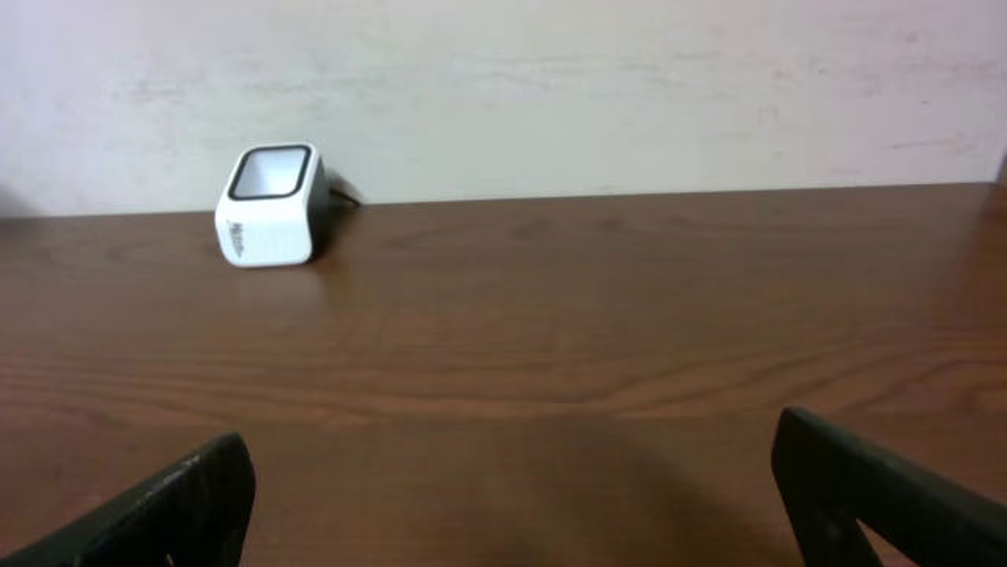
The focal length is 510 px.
Query: gripper aperture needed for the white barcode scanner at (271, 219)? Answer in inches.
Result: 4.0 inches
Query: distance camera the white barcode scanner at (271, 219)
Answer in inches.
Result: 18.5 inches
